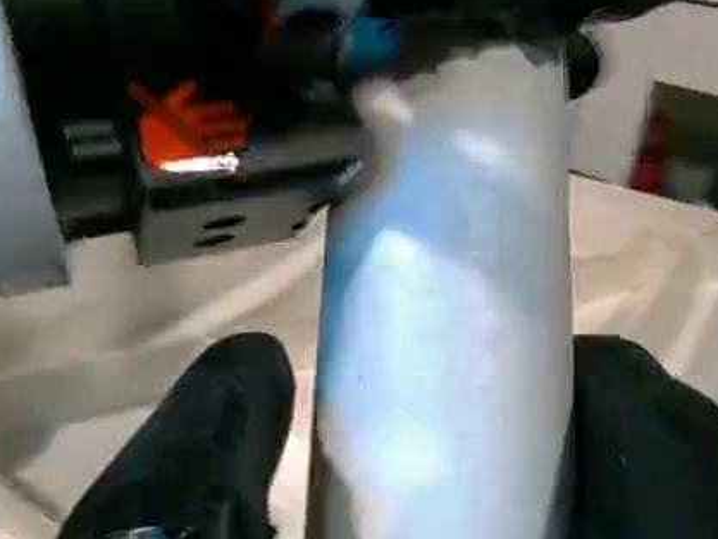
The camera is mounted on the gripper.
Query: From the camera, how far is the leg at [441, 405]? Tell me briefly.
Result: Approximately 3.4in.
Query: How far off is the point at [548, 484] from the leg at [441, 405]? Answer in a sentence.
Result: My estimate is 0.7in.
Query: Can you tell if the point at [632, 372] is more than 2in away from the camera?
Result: yep
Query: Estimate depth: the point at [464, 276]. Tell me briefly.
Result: Depth: 3.7in.
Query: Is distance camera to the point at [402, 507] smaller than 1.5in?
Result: nope
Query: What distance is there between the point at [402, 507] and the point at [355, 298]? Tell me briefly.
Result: approx 1.2in
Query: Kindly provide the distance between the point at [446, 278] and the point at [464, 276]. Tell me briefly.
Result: Best guess: 0.1in.
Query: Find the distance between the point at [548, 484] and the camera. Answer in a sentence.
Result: I'd estimate 3.4in.
